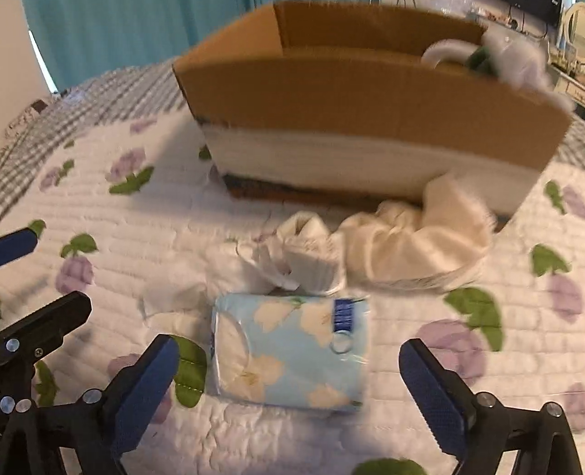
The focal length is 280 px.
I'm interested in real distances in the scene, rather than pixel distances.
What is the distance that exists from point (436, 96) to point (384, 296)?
0.356 ft

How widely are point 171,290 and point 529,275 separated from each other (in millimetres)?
232

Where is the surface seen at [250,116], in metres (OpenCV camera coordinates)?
(-0.022, -0.064, 0.138)

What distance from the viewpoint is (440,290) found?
145mm

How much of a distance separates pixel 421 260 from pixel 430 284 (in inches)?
0.74

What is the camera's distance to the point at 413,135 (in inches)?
4.84

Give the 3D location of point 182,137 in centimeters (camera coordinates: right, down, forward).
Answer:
(-10.8, -10.0, 25.1)

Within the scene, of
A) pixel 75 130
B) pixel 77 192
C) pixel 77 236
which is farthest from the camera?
pixel 75 130

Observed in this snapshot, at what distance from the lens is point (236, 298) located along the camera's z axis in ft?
0.416

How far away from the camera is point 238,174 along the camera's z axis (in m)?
0.183

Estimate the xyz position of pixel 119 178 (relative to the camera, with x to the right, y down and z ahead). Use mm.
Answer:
(-167, -61, 232)

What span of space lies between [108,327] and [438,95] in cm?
23.0

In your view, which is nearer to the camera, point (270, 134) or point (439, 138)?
point (439, 138)

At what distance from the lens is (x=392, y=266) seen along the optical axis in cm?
14.0

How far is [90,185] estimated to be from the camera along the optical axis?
23.6 cm

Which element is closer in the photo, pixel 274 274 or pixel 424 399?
pixel 424 399

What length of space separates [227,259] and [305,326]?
0.188 feet

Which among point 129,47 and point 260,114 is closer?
point 260,114

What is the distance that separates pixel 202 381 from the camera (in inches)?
5.27

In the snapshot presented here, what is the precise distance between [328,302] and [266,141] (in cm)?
9.3

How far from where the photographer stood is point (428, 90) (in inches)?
4.03

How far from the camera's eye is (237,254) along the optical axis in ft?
0.481

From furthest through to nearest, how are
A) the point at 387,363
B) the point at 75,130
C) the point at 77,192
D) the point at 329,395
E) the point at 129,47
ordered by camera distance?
the point at 129,47 → the point at 75,130 → the point at 77,192 → the point at 387,363 → the point at 329,395
